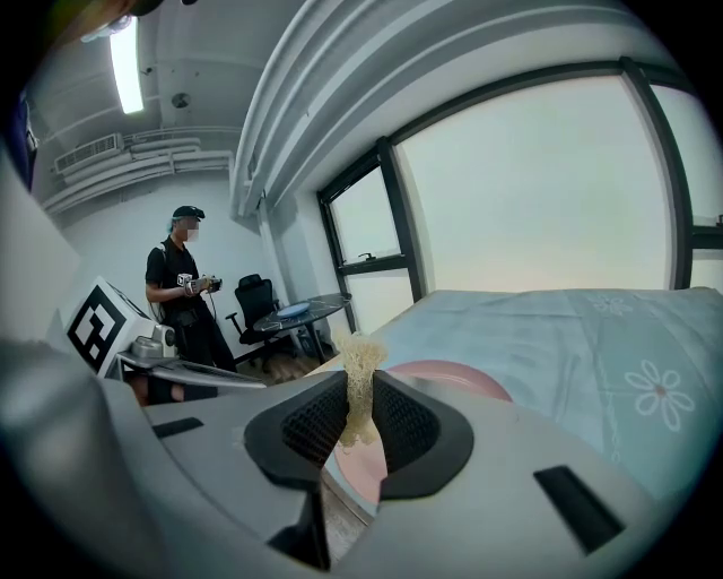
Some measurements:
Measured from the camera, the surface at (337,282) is 183.1 centimeters away.
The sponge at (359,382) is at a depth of 10.3 centimeters.
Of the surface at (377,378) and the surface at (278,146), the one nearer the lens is the surface at (377,378).
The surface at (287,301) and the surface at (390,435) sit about 221.5 centimeters from each other.
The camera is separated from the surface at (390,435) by 7.9 centimeters.
